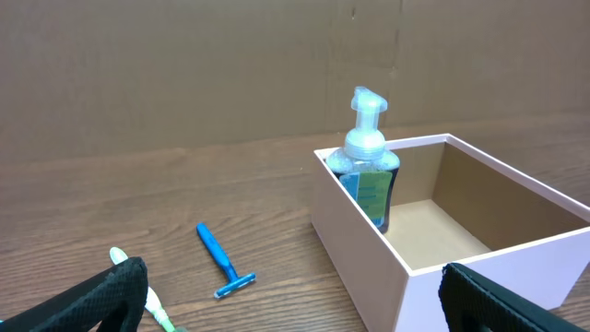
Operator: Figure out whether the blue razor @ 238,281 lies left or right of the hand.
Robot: left
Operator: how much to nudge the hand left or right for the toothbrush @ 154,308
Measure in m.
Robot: left: 0.127 metres
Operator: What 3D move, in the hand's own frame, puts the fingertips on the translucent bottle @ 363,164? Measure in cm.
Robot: right: 7.0 centimetres, down: 6.2 centimetres, forward: 21.0 centimetres
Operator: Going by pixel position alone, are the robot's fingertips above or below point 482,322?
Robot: above
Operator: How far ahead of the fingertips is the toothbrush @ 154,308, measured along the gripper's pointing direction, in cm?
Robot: 11.3 centimetres
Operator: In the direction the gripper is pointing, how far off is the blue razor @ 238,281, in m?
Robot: 0.144 metres
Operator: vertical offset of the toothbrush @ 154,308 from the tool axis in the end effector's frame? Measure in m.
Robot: down: 0.160 metres
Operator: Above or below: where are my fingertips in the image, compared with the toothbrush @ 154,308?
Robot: above
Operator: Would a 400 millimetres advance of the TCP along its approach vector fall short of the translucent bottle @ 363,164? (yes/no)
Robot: no
